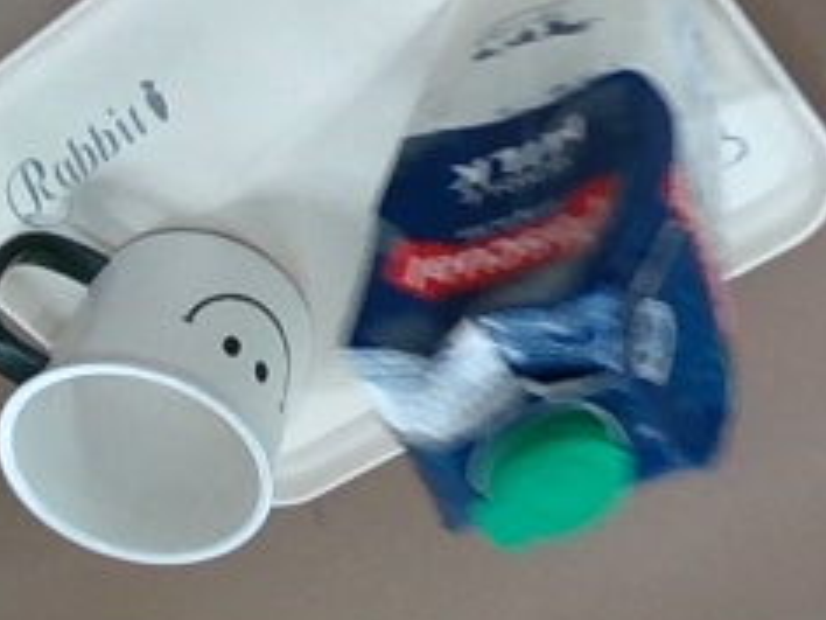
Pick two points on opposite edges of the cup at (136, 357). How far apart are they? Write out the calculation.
Actual size ≈ 12.0 cm
Endpoints: (136, 239), (136, 562)
Size in the image = 562 - 239 = 323 px
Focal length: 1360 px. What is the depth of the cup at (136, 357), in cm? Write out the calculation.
Depth = focal length × actual size / size in the image = 1360 × 12.0 / 323 = 50.5 cm
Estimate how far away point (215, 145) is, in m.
0.51
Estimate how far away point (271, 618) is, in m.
0.66
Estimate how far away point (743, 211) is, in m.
0.51
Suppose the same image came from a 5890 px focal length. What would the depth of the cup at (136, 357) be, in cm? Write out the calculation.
Depth = focal length × actual size / size in the image = 5890 × 12.0 / 323 = 218.8 cm
